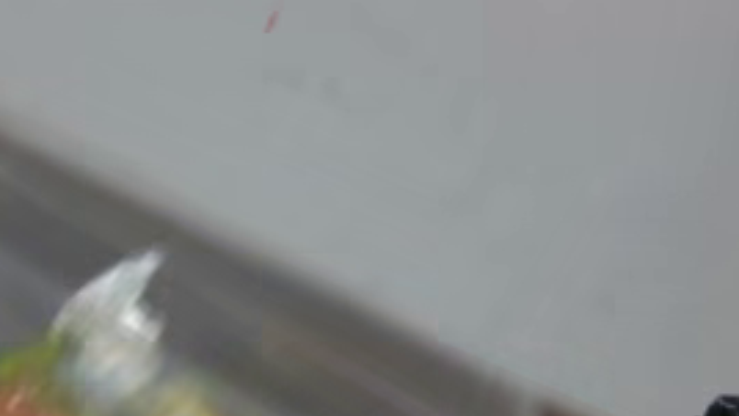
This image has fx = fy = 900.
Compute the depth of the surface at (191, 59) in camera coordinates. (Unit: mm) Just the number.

638

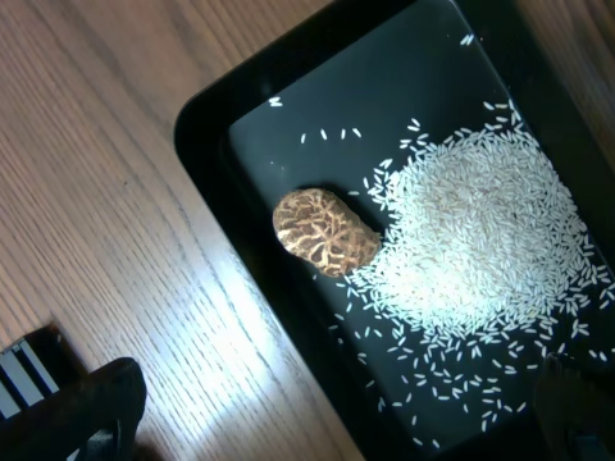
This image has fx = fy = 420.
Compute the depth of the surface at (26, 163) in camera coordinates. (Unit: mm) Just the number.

295

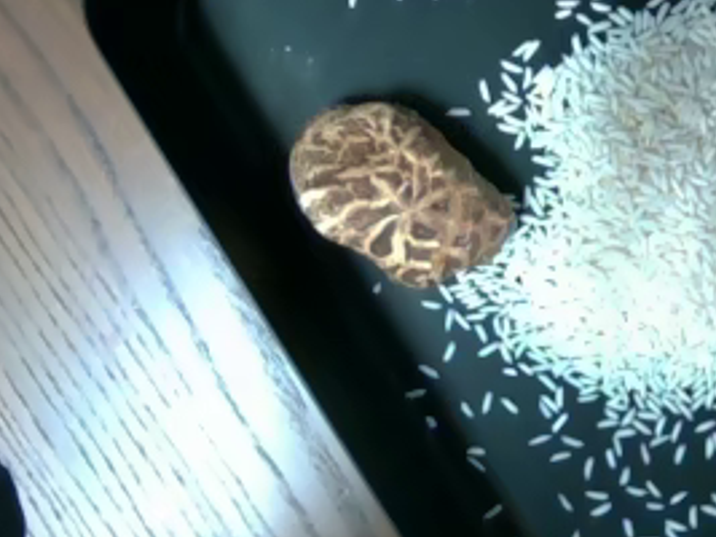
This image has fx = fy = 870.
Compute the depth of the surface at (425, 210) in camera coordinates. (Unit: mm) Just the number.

234

